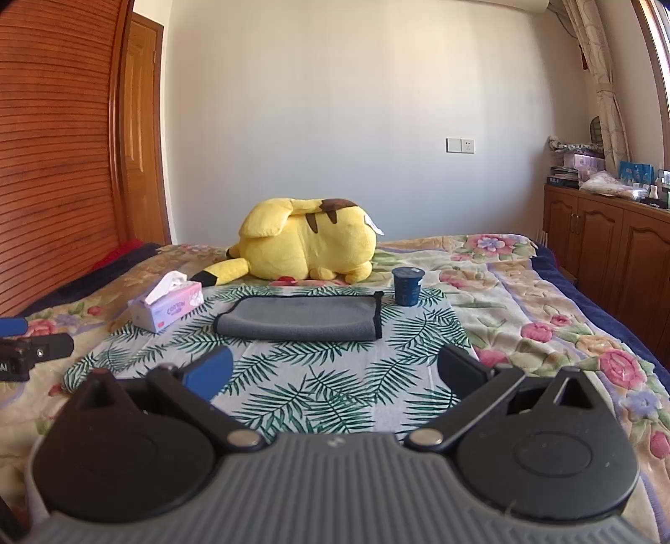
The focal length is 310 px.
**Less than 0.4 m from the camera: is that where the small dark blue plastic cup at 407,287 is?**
Nope.

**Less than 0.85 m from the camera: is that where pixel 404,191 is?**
Nope.

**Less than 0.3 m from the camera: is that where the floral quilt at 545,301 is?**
Nope.

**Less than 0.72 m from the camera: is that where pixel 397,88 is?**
Nope.

